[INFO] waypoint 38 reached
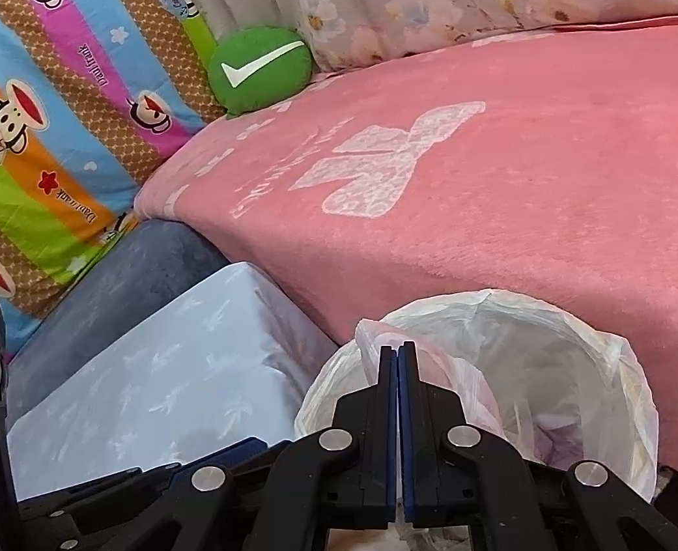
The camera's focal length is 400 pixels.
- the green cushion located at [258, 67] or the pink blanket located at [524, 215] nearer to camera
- the pink blanket
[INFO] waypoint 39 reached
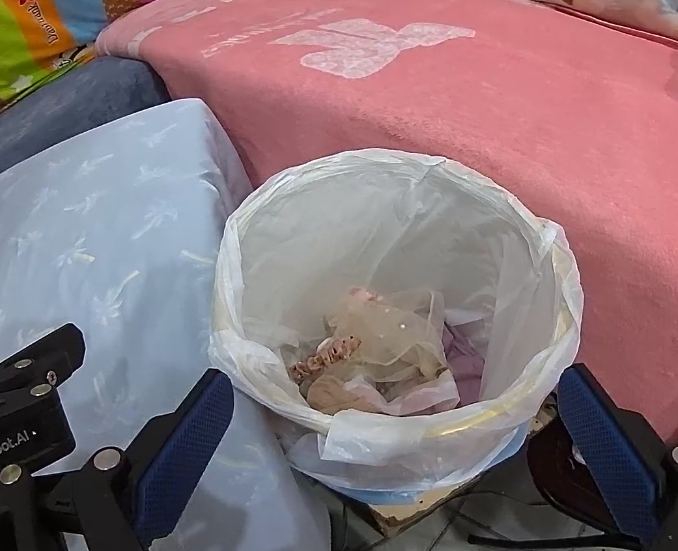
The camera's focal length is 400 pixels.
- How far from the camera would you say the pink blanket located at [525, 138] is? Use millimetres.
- ~311 millimeters
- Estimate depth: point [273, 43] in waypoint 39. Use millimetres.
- ~513 millimeters
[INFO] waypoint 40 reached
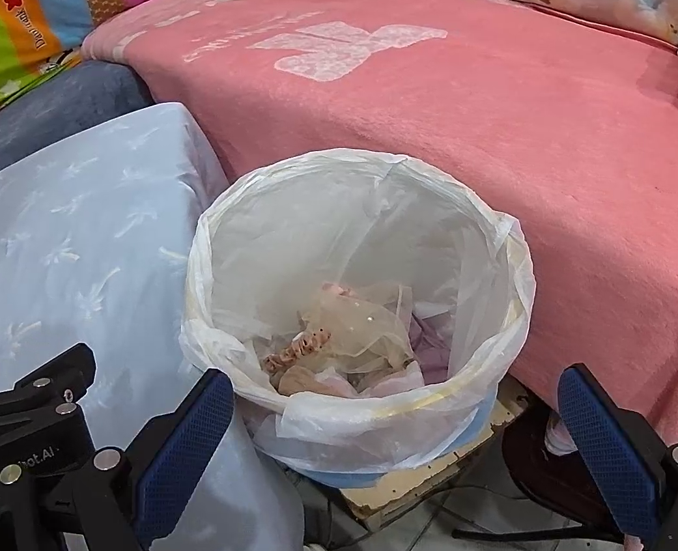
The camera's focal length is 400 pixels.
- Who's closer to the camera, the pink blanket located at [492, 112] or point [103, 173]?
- the pink blanket located at [492, 112]
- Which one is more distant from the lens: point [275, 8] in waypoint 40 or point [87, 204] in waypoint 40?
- point [275, 8] in waypoint 40
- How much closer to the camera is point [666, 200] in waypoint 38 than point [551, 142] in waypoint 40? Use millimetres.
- 76 millimeters
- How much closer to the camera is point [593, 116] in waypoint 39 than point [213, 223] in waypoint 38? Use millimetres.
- 379 millimeters
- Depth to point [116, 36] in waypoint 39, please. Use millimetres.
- ~828 millimeters
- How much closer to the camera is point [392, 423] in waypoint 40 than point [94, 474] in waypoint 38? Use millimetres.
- 190 millimeters
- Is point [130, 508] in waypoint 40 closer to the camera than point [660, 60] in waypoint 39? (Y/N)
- Y
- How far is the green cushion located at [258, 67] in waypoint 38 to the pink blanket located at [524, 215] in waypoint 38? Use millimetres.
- ~1118 millimeters
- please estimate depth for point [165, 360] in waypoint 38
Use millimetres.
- ~496 millimeters
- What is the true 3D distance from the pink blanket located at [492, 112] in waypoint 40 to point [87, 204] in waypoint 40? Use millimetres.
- ~443 millimeters
